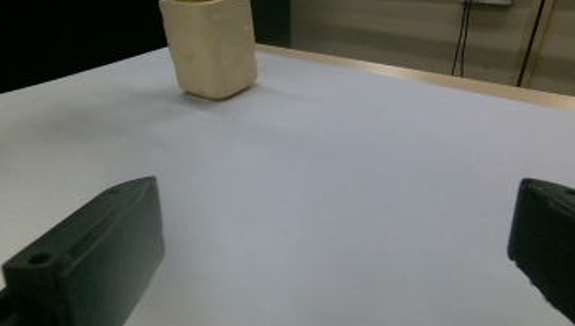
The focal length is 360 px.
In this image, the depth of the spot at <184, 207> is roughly 26 centimetres.
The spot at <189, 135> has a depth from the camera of 36 centimetres.
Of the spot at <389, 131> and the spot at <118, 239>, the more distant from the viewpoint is the spot at <389, 131>.
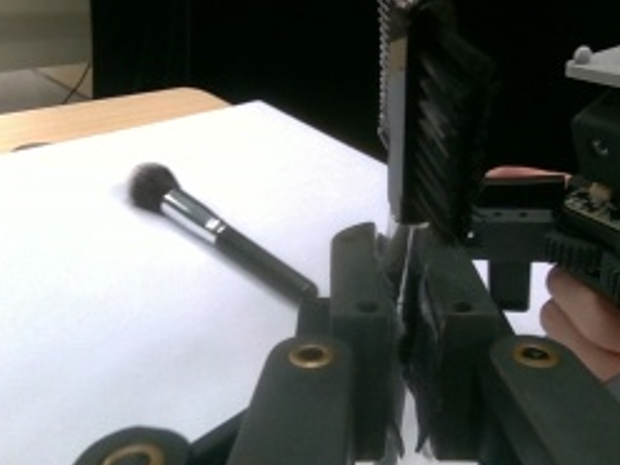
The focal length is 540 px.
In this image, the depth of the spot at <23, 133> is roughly 48 centimetres.
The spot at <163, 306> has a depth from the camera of 31 centimetres.
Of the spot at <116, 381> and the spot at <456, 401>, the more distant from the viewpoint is the spot at <116, 381>.
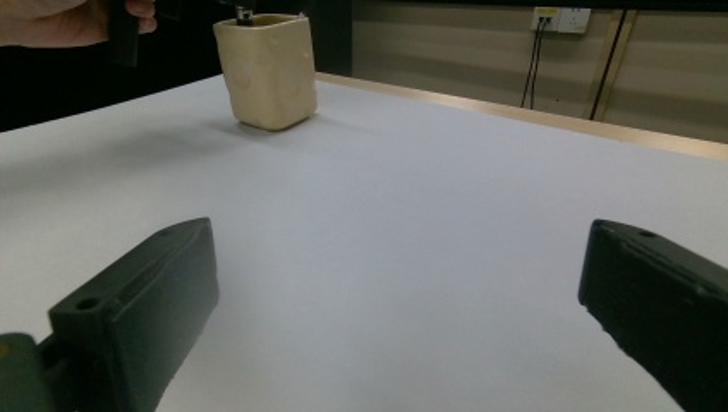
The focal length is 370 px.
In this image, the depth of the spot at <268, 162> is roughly 36 centimetres.
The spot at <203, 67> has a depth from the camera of 87 centimetres.
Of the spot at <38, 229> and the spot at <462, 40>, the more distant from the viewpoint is the spot at <462, 40>.
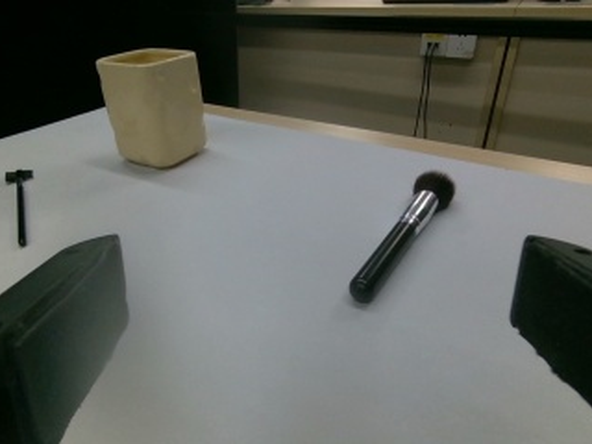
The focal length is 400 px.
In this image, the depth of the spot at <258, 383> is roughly 20 centimetres.
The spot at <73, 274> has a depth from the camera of 7 centimetres.
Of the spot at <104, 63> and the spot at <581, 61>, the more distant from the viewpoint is the spot at <581, 61>.
